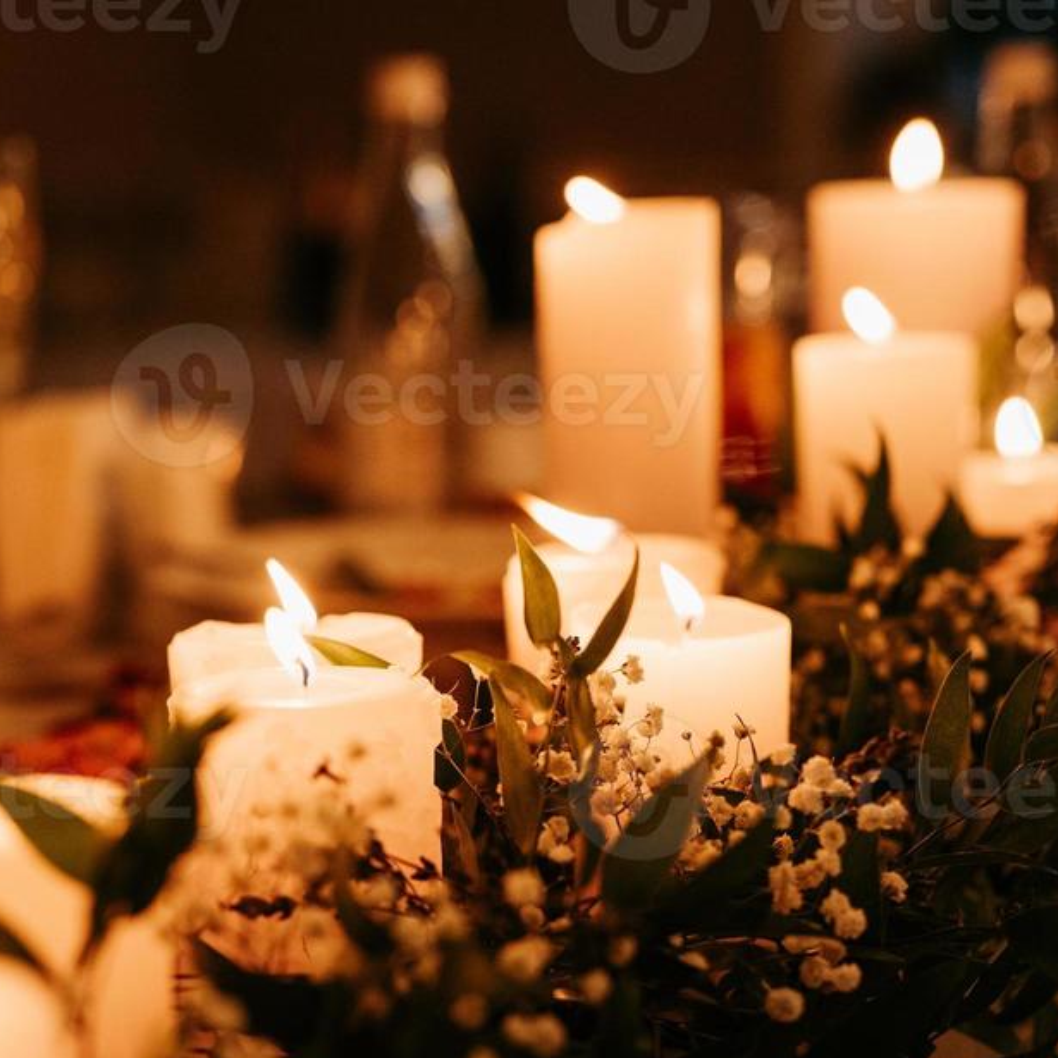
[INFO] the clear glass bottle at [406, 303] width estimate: 0.07 metres.
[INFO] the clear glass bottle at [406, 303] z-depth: 1.82 metres.
